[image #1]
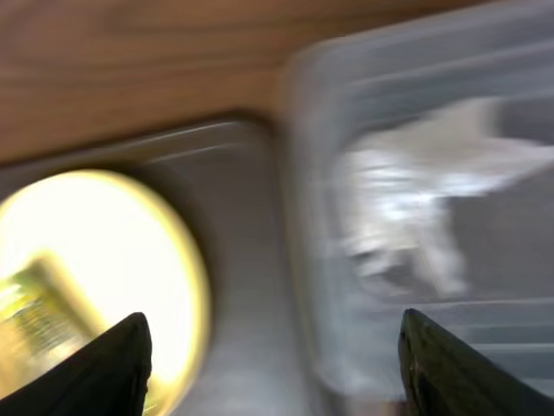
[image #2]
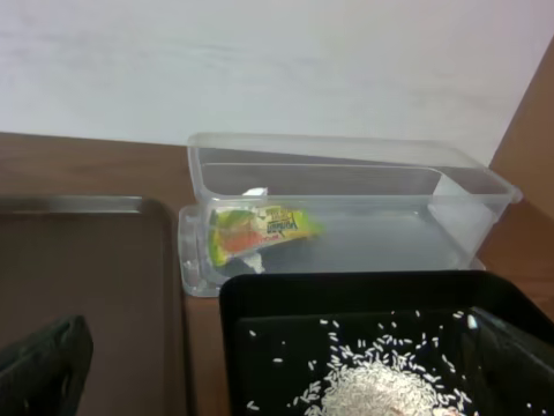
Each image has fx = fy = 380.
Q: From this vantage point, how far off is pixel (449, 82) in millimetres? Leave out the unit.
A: 611
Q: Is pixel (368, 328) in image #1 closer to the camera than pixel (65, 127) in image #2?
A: Yes.
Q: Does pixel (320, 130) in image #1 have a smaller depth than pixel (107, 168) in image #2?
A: Yes.
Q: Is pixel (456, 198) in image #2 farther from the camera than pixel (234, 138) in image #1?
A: Yes.
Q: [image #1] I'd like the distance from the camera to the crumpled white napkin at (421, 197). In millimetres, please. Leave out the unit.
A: 222
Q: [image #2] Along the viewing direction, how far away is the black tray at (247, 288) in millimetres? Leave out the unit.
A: 301
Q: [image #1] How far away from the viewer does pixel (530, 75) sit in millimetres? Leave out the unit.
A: 216
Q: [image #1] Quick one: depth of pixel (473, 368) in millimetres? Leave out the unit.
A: 63
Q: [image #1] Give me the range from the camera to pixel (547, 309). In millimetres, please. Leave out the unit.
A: 209
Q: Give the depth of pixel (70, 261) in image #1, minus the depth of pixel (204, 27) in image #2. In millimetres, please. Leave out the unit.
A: -242
